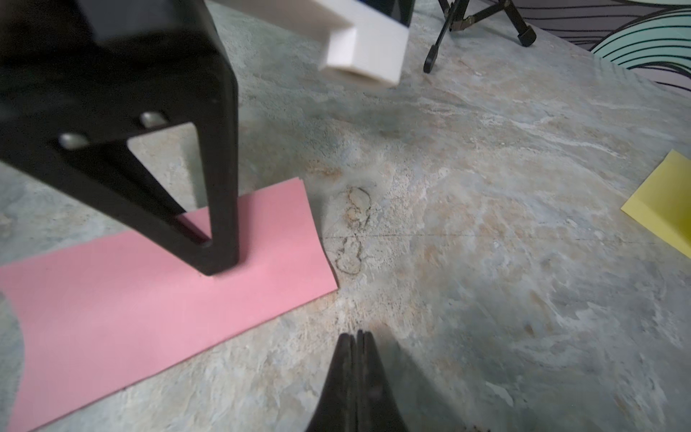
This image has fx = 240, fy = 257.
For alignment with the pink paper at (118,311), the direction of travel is left.
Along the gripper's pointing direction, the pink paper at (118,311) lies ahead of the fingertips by 11 millimeters.
